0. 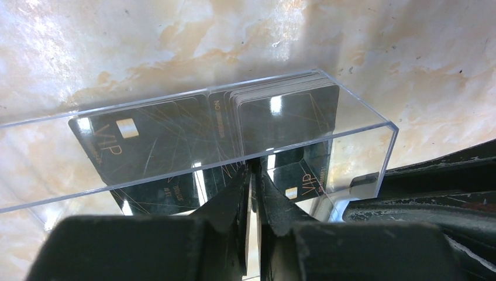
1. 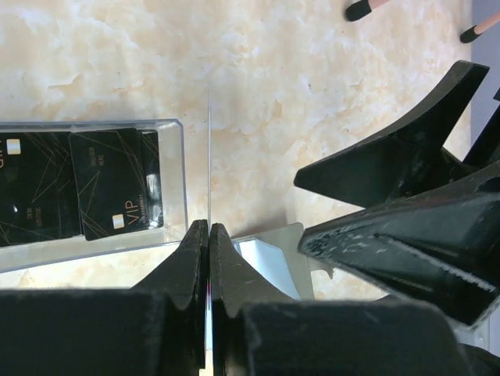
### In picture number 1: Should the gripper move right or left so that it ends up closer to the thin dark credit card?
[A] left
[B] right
A

